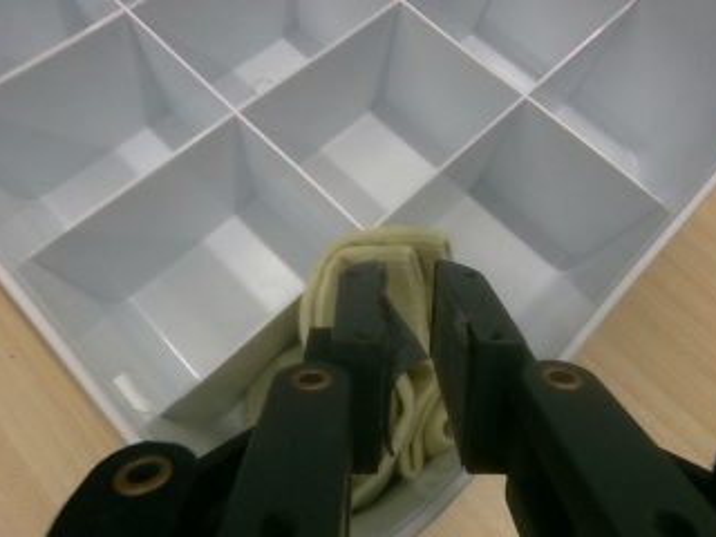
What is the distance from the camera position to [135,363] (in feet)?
0.602

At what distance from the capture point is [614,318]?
20.3 cm

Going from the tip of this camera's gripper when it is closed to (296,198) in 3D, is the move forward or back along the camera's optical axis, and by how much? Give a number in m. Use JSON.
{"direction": "forward", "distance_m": 0.061}

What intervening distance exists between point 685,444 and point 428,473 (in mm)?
127

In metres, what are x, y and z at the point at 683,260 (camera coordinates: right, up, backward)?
(0.145, 0.003, -0.215)

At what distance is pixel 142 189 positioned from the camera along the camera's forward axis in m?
0.157

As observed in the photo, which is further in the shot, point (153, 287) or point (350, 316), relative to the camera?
point (153, 287)

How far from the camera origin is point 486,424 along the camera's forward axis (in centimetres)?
7.6

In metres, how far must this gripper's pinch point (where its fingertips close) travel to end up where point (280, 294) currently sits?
0.093

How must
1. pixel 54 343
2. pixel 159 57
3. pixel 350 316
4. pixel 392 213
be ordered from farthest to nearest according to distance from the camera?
1. pixel 159 57
2. pixel 392 213
3. pixel 54 343
4. pixel 350 316

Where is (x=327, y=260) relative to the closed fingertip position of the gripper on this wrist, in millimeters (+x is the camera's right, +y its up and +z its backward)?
(-18, 9, -19)

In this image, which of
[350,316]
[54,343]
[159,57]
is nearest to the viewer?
[350,316]

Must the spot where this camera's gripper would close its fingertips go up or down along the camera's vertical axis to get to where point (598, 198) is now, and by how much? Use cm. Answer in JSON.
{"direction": "up", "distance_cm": 3.2}

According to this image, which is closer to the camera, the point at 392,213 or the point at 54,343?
the point at 54,343

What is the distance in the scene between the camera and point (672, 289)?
0.209m

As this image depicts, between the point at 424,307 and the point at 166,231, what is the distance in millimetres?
113

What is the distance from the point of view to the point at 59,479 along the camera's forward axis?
169mm

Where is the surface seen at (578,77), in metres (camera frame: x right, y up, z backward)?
(0.100, 0.087, -0.219)

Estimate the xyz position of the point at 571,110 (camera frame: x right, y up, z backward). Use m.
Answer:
(0.107, 0.079, -0.241)

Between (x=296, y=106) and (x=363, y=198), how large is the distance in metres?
0.049

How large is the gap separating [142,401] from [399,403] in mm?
105

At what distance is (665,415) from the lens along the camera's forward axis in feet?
0.624

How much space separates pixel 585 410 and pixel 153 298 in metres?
0.171

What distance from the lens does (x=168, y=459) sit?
2.29 inches

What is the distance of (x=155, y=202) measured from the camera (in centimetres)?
16.6

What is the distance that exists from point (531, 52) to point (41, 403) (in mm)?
263
